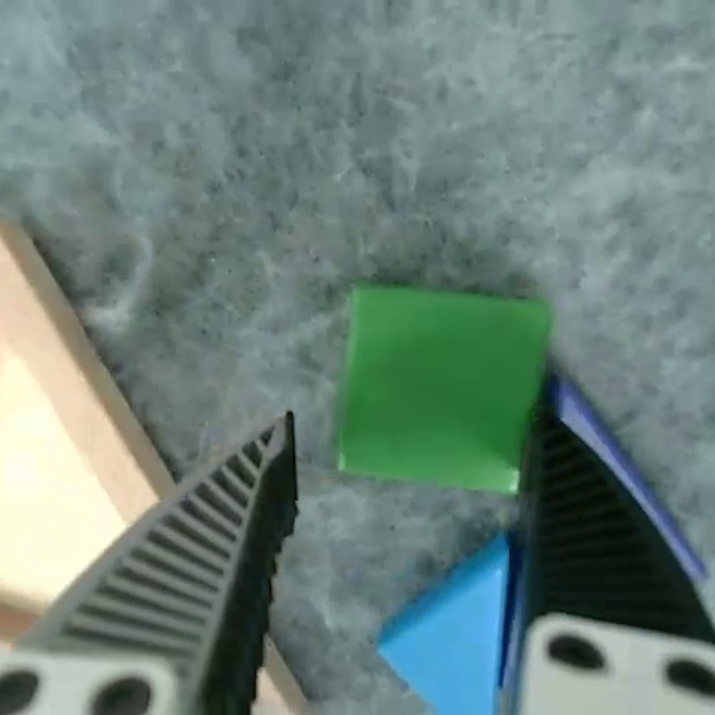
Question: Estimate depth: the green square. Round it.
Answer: 5in

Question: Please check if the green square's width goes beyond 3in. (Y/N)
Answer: N

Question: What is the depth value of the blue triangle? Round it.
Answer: 5in

